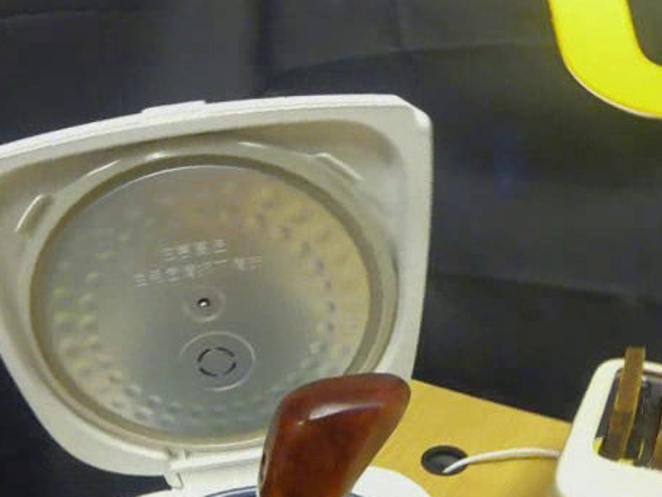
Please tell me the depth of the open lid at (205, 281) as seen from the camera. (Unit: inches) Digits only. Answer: 8.9
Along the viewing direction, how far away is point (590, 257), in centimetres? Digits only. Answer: 61.5
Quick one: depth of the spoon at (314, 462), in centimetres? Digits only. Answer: 8.6
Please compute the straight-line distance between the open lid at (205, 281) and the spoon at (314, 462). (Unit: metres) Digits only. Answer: 0.156
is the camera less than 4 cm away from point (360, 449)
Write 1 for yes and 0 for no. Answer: 0
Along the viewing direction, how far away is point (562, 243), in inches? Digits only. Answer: 25.1
